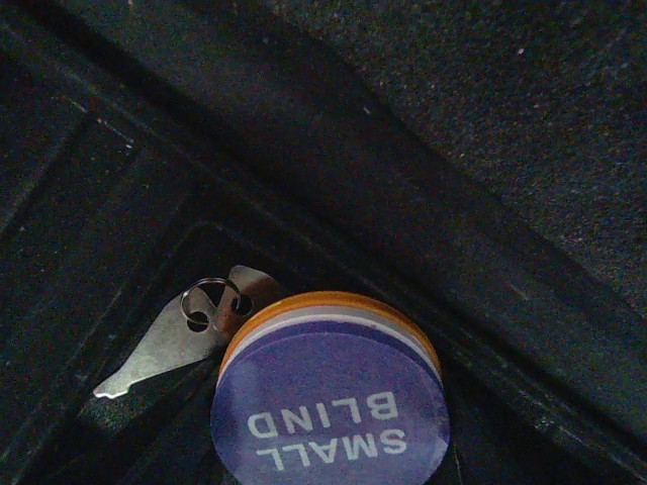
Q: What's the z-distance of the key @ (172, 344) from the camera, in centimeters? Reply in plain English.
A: The camera sees the key @ (172, 344) at a depth of 9.6 centimeters.
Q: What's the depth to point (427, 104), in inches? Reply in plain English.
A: In this image, the depth of point (427, 104) is roughly 3.3 inches.
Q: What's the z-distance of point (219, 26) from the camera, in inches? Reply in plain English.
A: From where the picture was taken, point (219, 26) is about 3.2 inches away.
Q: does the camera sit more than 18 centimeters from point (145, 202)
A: no
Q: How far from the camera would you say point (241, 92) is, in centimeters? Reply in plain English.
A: Along the camera's viewing axis, point (241, 92) is 8.4 centimeters out.
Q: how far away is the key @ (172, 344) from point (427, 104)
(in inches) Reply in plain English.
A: The distance separating point (427, 104) and the key @ (172, 344) is roughly 3.2 inches.
